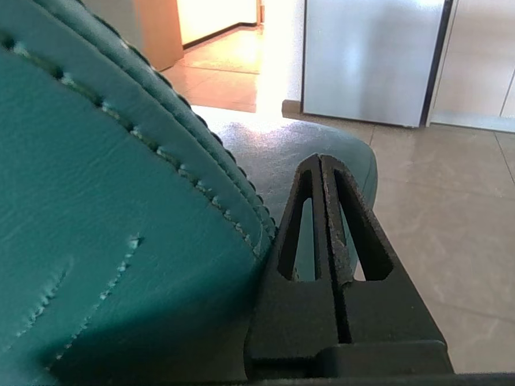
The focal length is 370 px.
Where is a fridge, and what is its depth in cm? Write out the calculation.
Location: (376, 15)
Edge pixels: (304, 45), (440, 50)
Size in pixels = sqrt((440 - 304)^2 + (50 - 45)^2) = 136 px
Physical size ≈ 65.2 cm
Distance from the camera = focal length * physical size / size in pixels = 370 * 65.2 / 136 = 177.4 cm
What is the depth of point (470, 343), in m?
0.893
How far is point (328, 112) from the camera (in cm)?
203.8
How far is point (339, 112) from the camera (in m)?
2.011
